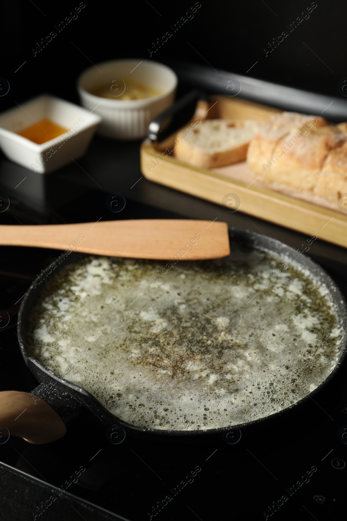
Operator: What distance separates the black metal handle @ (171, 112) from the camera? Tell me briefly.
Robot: Depth: 695 mm.
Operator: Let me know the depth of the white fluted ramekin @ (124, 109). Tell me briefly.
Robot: 715 mm from the camera.
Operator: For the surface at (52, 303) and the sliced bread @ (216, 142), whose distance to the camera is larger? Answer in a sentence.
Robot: The sliced bread @ (216, 142) is farther.
